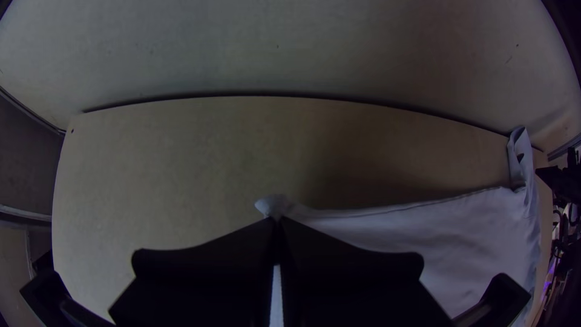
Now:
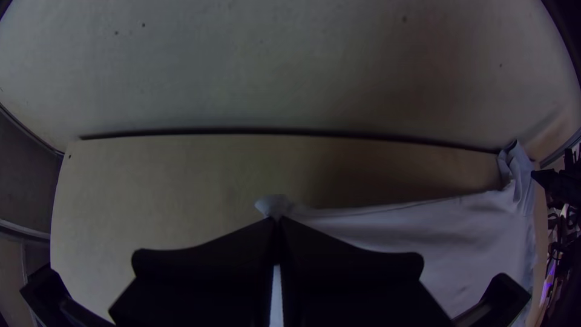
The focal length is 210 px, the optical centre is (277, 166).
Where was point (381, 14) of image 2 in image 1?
out of view
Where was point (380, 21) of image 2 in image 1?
out of view
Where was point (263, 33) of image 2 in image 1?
out of view
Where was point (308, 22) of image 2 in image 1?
out of view
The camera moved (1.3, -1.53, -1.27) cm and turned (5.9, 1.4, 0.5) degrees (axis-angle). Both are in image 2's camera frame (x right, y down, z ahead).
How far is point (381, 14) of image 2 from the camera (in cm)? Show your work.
Same point in image 1: out of view, so can't triangulate
Depth by eye ≈ 10.2 cm
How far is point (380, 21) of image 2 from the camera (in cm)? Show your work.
Same point in image 1: out of view, so can't triangulate
Depth by eye ≈ 10.8 cm
